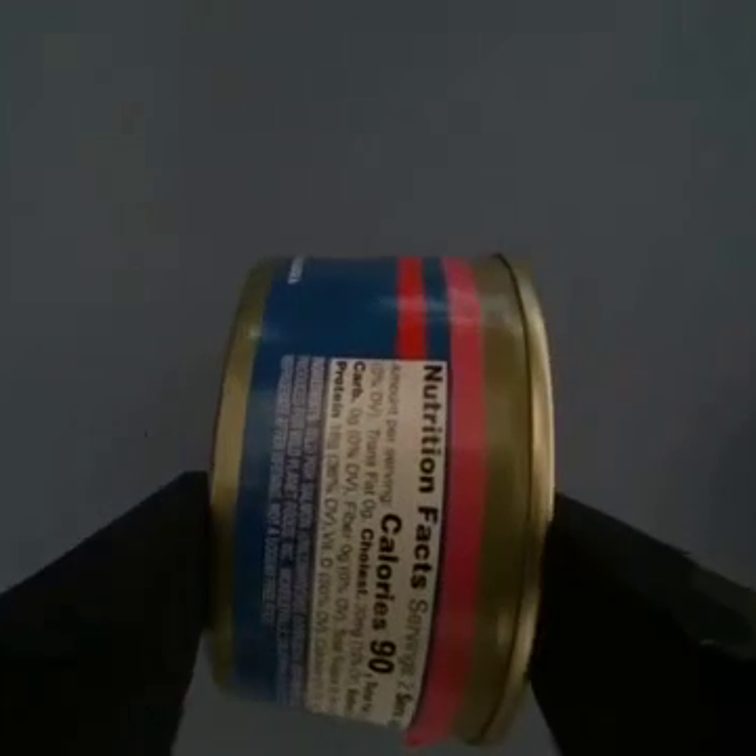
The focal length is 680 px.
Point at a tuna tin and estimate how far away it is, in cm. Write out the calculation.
Position in the image: (385, 473)
Opposite edges: (212, 497), (550, 502)
Apparent size = √((550 - 212)² + (502 - 497)²) = 338 px
Actual size ≈ 4.3 cm
Distance = focal length · actual size / apparent size = 680 · 4.3 / 338 = 8.7 cm
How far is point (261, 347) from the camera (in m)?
0.10
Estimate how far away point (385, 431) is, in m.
0.09
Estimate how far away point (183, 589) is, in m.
0.08
